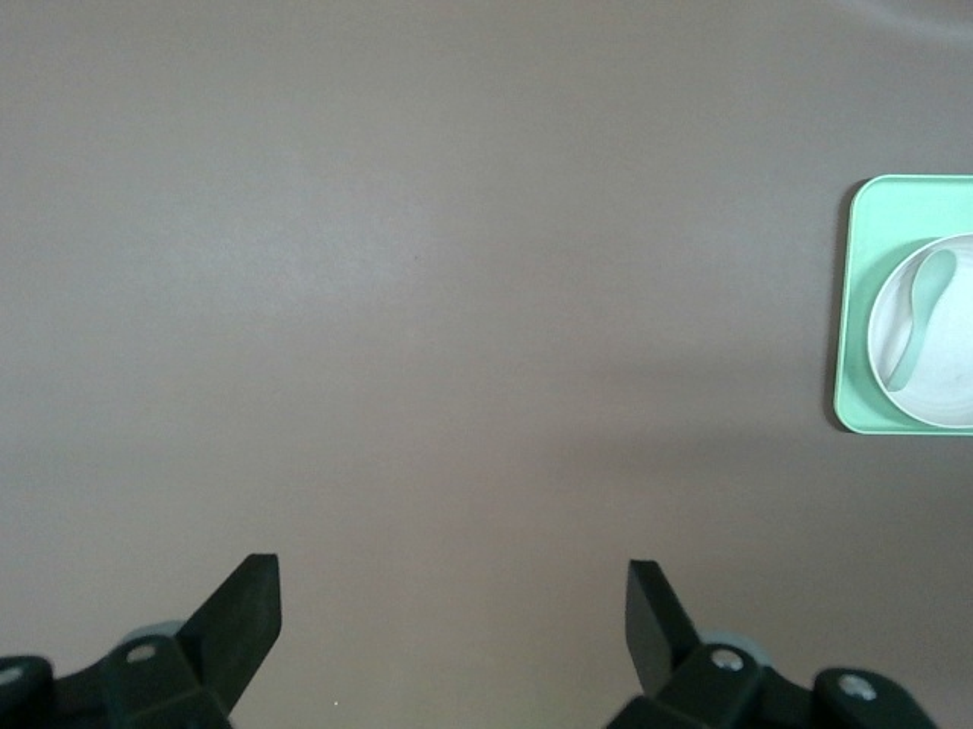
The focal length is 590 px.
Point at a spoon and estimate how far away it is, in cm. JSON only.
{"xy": [937, 269], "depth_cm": 59.4}
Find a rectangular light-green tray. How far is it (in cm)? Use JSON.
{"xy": [900, 211], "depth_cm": 60.0}
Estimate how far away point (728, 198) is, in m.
0.602
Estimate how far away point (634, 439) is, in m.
0.631
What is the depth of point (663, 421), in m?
0.629
